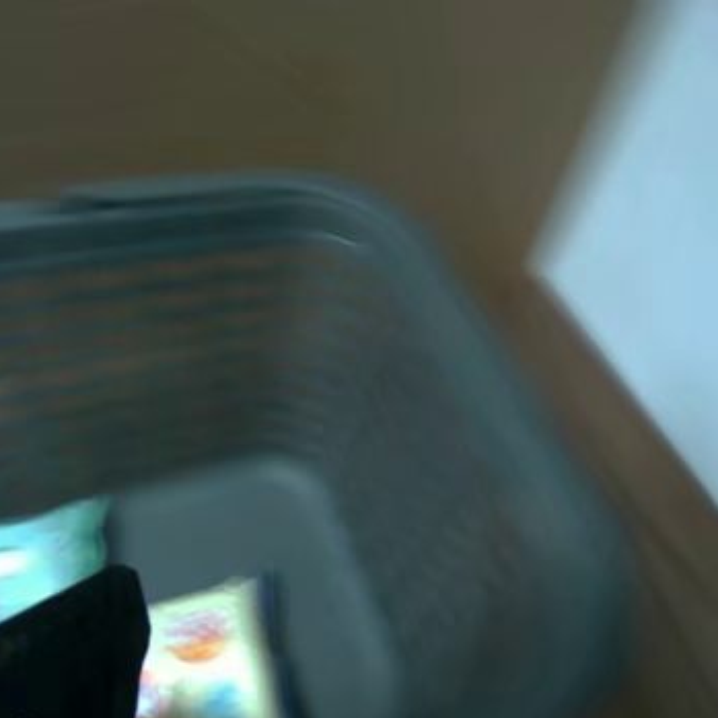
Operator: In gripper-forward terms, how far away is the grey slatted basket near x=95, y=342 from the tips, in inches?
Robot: Something like 11.0 in.
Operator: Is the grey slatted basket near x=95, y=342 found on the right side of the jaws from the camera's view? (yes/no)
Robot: No
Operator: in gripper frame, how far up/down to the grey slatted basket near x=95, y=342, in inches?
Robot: Go 3.2 in down.
